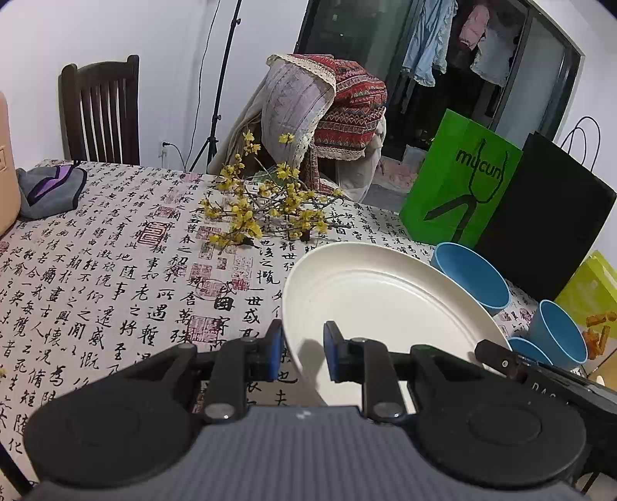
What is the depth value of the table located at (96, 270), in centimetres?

Approximately 30.8 cm.

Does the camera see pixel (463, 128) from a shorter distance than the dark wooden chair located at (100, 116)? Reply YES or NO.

YES

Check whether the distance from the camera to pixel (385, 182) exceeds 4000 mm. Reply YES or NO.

NO

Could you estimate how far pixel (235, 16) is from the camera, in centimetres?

Pixel (235, 16) sits about 111.3 cm away.

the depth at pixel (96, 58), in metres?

It's about 0.548 m away.

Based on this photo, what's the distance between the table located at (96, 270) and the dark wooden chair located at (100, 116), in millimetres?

About 705 mm, straight-line.

